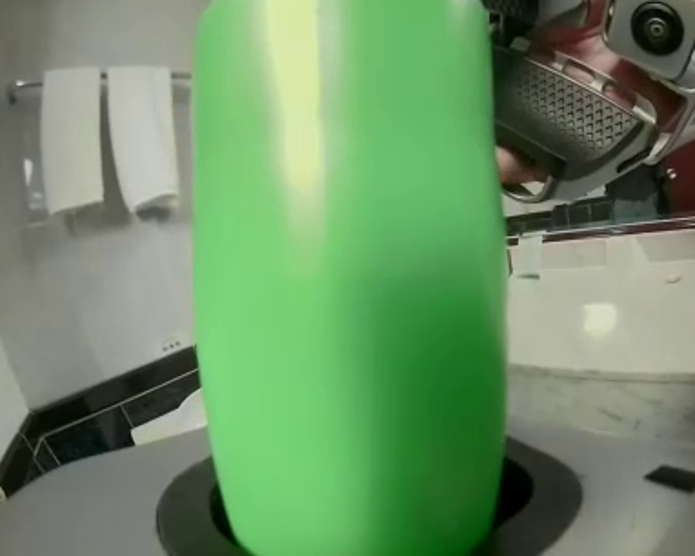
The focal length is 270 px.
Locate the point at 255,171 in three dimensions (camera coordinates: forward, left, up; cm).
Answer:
(4.5, 1.6, 1.8)

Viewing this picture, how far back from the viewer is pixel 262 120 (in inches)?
1.72

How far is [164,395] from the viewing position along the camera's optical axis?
0.638 m

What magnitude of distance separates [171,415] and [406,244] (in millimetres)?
826

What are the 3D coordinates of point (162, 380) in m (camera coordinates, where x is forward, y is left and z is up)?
(0.639, 0.490, -0.276)

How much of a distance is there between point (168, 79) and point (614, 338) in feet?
3.974

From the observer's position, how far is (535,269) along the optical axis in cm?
81.2

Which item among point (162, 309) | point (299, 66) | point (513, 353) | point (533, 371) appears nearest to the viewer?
point (299, 66)

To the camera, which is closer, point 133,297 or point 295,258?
point 295,258

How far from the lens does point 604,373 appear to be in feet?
1.078

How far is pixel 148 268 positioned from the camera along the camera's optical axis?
629 millimetres

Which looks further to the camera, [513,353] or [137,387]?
[137,387]

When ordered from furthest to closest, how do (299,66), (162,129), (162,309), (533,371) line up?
(162,309) > (162,129) > (533,371) > (299,66)

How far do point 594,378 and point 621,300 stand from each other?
32.2cm

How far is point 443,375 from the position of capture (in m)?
0.045

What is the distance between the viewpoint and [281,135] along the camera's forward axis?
0.043 meters

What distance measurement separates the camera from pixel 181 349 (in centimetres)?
67.9

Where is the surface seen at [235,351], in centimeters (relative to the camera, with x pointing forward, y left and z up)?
(4.8, 2.1, -1.4)

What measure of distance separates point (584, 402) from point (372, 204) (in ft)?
1.558

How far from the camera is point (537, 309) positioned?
1.989ft

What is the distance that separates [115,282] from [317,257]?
779 mm

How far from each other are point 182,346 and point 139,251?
0.273m

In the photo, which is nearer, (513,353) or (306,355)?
(306,355)
